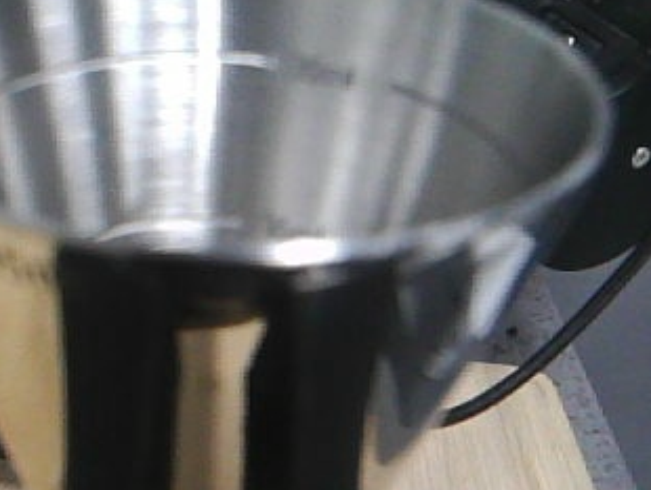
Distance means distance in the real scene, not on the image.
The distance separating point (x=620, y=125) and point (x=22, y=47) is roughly 204 mm.
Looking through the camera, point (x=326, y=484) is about 76 mm away.
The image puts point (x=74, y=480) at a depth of 76 mm.
